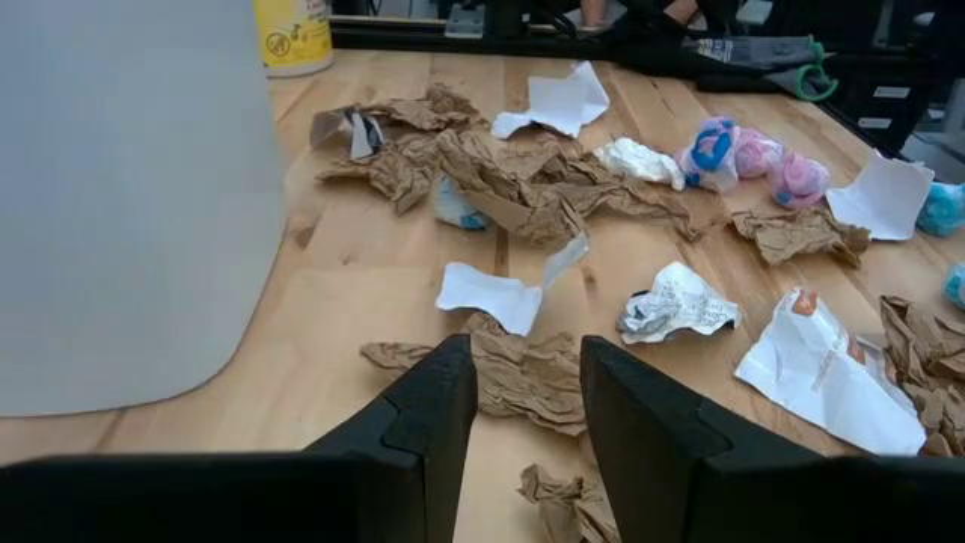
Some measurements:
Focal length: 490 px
The side-to-side move that centers the gripper on the white paper scrap near (808, 364) is 15.1 centimetres to the right.
According to the wrist camera, the white paper scrap near (808, 364) sits relative to the claw's center line at 6.9 centimetres down.
The white paper wad near (474, 288) has a depth from the camera of 27.6 centimetres.
The gap from the gripper tips to the brown paper scrap near (802, 231) is around 31.0 centimetres.
In this image, the white paper wad near (474, 288) sits on the gripper's left.
